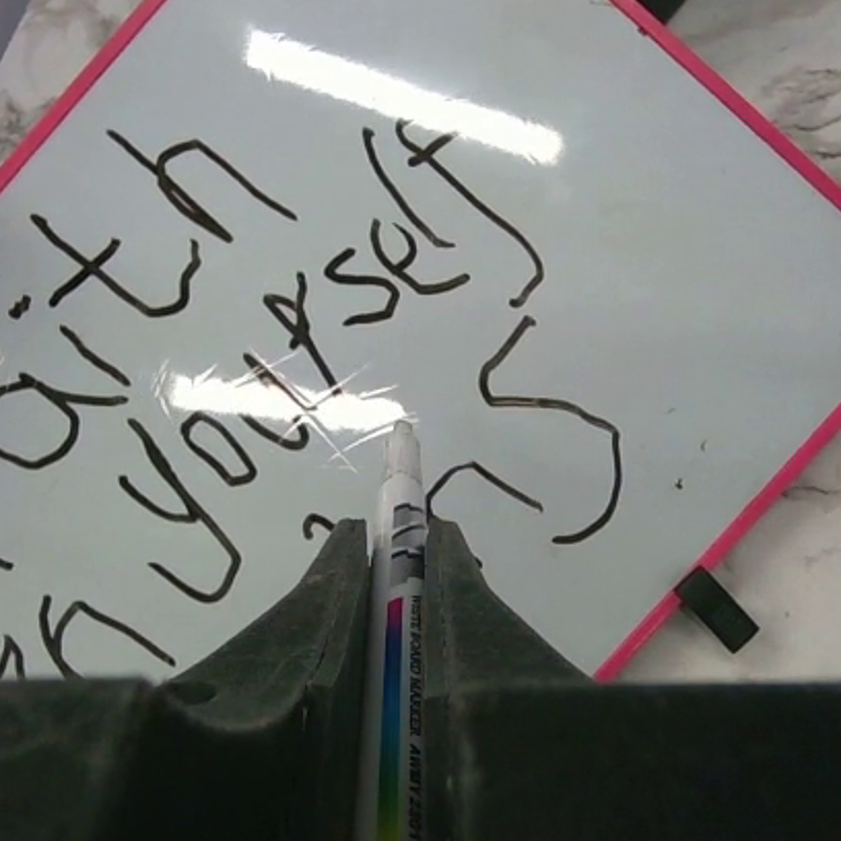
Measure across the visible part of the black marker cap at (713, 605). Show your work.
Actual size ~ 2.9 cm
Edge pixels: (686, 579), (748, 640)
Apparent size = sqrt((748 - 686)**2 + (640 - 579)**2) = 87 px
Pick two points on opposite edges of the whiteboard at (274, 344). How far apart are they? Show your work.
Actual size ~ 27.8 cm
Edge pixels: (36, 130), (620, 656)
Apparent size = sqrt((620 - 36)**2 + (656 - 130)**2) = 786 px
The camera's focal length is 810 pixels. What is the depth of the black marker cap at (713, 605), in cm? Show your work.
Distance from the camera = focal length * actual size / apparent size = 810 * 2.9 / 87 = 27.0 cm
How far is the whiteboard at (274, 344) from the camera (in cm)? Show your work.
Distance from the camera = focal length * actual size / apparent size = 810 * 27.8 / 786 = 28.6 cm
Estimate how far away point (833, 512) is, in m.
0.29
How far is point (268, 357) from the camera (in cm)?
28.6
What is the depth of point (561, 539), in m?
0.28
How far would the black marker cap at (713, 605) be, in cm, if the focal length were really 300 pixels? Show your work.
Distance from the camera = focal length * actual size / apparent size = 300 * 2.9 / 87 = 10.0 cm
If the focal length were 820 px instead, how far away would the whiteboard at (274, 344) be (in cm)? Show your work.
Distance from the camera = focal length * actual size / apparent size = 820 * 27.8 / 786 = 29.0 cm
